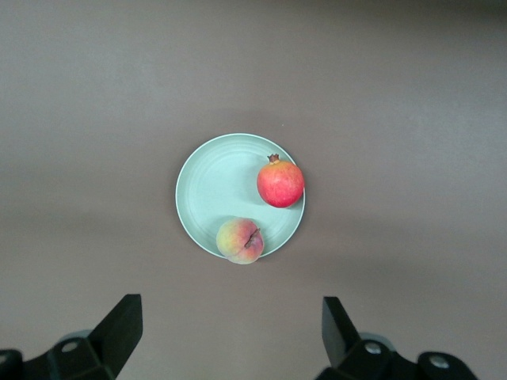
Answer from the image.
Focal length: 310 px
Seen from the wrist camera, the red fruit is offset from the fingertips by 53 millimetres to the right.
Relative to the jaws, the side-to-side position of the green plate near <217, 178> is 53 millimetres to the left.
To bring the jaws onto the red fruit vertically in the wrist view, the gripper should travel 38 millimetres up.
The forward offset of the peach near <240, 243> from the gripper's fingertips along the tool axis is 330 millimetres.
